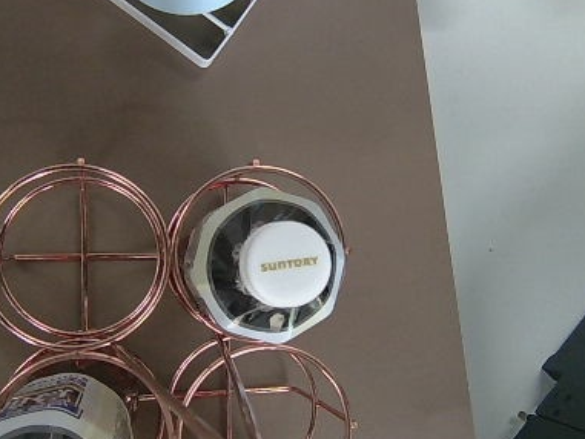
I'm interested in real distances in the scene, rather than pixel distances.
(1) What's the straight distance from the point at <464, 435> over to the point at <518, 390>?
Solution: Roughly 14.2 cm.
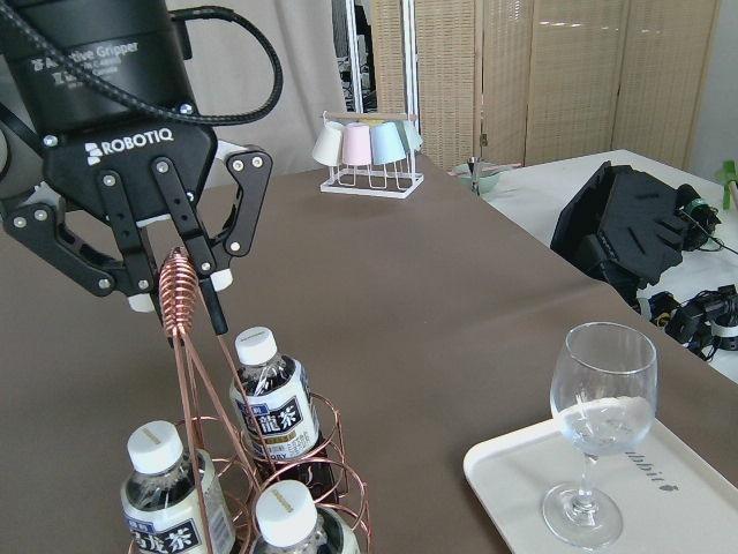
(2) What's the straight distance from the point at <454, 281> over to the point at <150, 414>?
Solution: Roughly 50.2 cm.
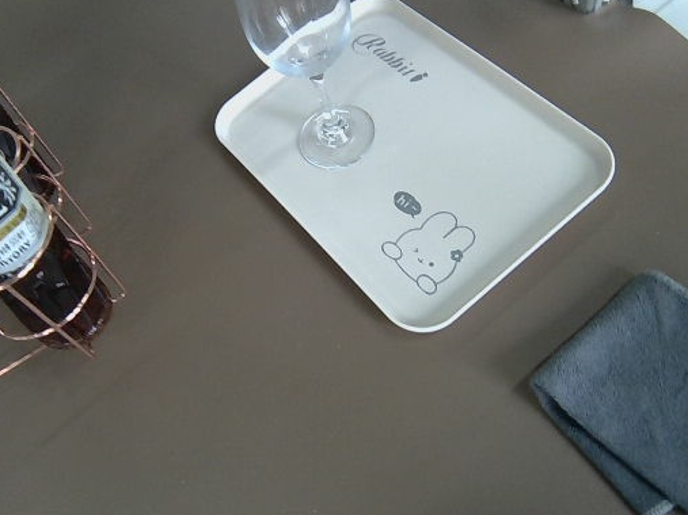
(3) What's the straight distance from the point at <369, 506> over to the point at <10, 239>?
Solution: Roughly 29.8 cm.
